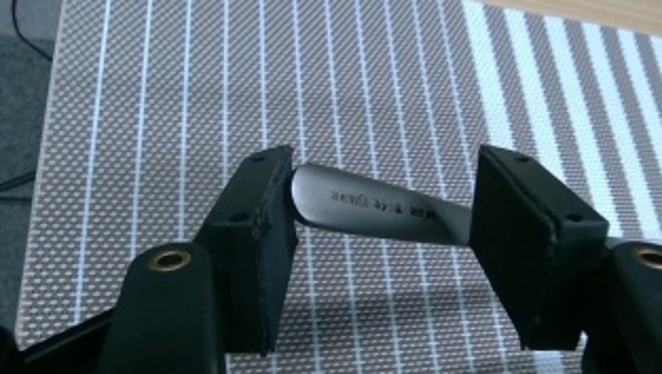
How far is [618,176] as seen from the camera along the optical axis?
188mm

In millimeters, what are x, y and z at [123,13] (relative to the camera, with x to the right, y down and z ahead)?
(-68, -57, 155)

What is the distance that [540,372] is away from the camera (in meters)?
0.146

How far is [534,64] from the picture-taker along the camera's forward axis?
0.651 ft

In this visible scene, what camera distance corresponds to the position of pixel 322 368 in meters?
0.129

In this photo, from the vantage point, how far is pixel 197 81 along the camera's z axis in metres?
0.153

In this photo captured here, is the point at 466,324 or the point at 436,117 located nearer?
the point at 466,324

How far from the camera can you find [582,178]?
18.2 cm

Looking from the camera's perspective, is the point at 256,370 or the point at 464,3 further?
the point at 464,3

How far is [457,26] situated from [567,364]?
13.9cm

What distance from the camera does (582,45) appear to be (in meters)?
0.212

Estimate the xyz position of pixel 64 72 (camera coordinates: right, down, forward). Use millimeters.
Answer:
(-80, -34, 143)

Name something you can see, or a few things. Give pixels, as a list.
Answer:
- handle (375,208)

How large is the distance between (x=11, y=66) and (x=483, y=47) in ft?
2.867

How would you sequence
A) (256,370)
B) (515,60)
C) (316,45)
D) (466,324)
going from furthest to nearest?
(515,60)
(316,45)
(466,324)
(256,370)

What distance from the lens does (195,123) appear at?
147mm

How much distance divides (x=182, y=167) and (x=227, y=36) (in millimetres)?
52

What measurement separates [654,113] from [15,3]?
1004 millimetres
